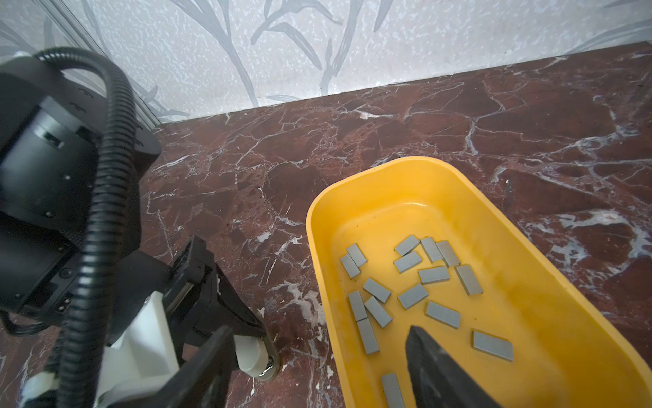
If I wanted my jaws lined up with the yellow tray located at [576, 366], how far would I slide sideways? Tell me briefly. Maybe 17.8cm right.
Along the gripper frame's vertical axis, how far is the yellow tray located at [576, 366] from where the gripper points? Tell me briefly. Move 7.4cm down.
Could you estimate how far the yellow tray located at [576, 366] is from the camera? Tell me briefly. It's roughly 15.7cm from the lens.
